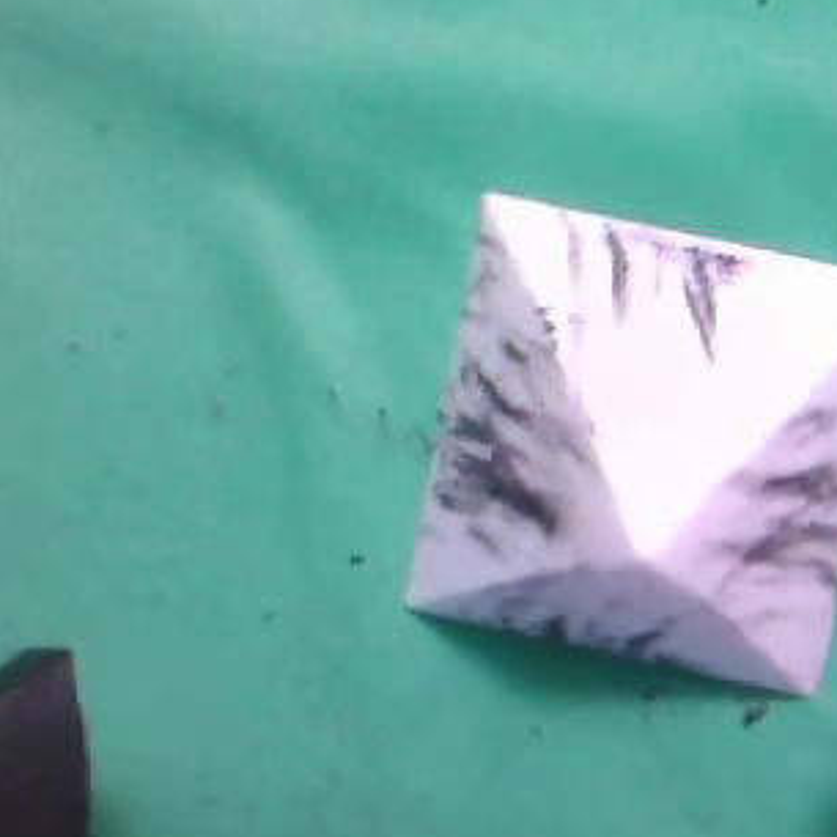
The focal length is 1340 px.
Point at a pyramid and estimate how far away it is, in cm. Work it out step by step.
Position in the image: (659, 456)
Opposite edges: (609, 657), (699, 236)
Span in pixels = √((699 - 609)² + (657 - 236)²) = 431 px
True span ≈ 6.1 cm
Distance from the camera = focal length × true span / span in pixels = 1340 × 6.1 / 431 = 19.0 cm
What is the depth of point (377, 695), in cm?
19.6
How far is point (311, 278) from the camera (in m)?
0.191
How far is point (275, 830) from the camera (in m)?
0.199
